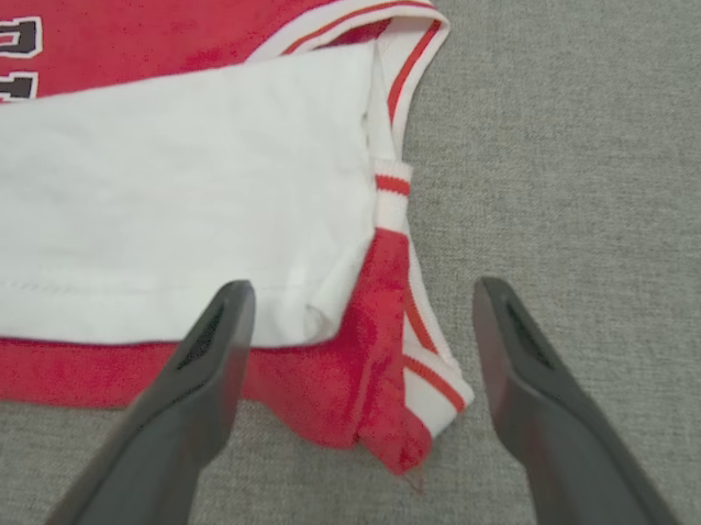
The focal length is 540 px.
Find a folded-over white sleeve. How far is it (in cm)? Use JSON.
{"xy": [54, 218], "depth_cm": 12.9}
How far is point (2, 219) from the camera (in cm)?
12.7
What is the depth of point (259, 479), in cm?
12.5
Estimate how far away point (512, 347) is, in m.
0.085
